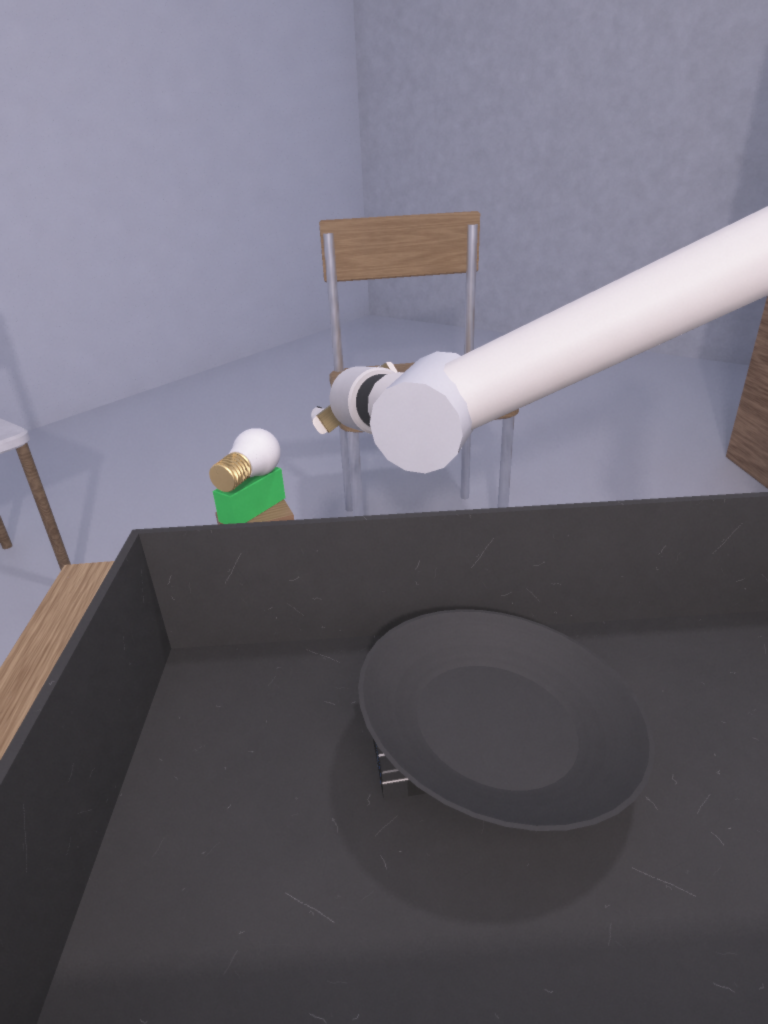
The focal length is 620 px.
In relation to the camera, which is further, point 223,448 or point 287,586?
point 223,448

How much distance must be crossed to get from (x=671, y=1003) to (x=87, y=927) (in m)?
0.306

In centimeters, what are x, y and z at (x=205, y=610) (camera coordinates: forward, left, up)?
(51.7, 14.8, -8.2)

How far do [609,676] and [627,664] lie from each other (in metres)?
0.069

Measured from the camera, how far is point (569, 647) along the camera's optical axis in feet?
1.521

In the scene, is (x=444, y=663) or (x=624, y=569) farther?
(x=624, y=569)

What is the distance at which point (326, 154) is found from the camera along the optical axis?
364.8cm

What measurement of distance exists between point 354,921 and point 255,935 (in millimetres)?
54

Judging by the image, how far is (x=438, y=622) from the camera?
474 mm

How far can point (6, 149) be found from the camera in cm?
237.1

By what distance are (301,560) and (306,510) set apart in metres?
1.533

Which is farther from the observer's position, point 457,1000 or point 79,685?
point 79,685

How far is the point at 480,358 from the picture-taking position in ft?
1.626

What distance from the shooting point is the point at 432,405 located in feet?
1.583

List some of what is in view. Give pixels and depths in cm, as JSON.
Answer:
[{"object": "plate", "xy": [506, 720], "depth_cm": 41.6}]

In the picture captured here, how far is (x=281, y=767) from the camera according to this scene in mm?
427

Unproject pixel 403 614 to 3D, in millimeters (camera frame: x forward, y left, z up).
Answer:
(529, -17, -87)

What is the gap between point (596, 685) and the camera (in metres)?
0.438
